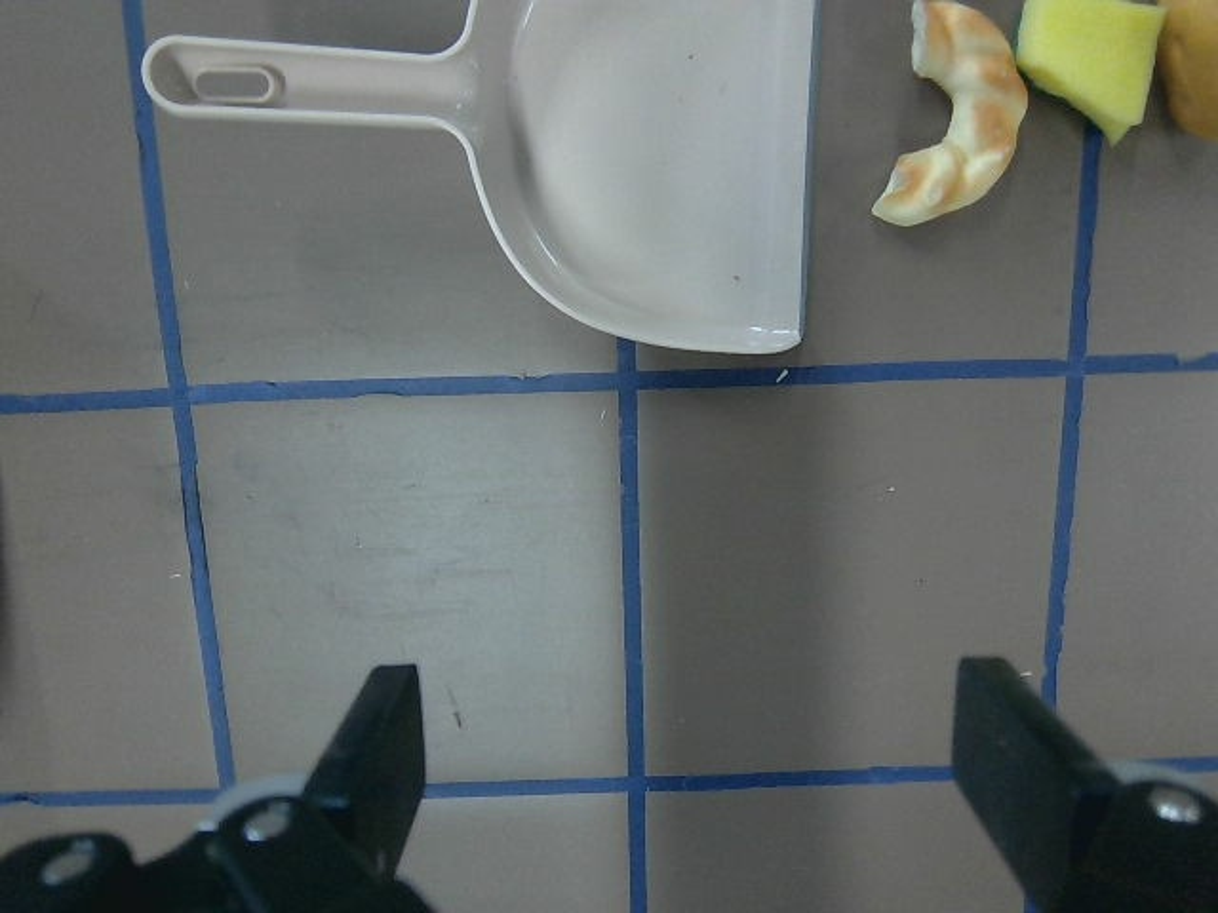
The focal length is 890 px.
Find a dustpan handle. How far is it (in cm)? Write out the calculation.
Position in the image: (196, 77)
Opposite edges: (141, 71), (474, 87)
Apparent span = √((474 - 141)² + (87 - 71)²) = 333 px
Physical span ≈ 14.1 cm
Distance from the camera = focal length · physical span / apparent span = 890 · 14.1 / 333 = 37.7 cm
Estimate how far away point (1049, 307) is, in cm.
46.7
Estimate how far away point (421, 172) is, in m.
0.453
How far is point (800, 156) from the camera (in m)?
0.452
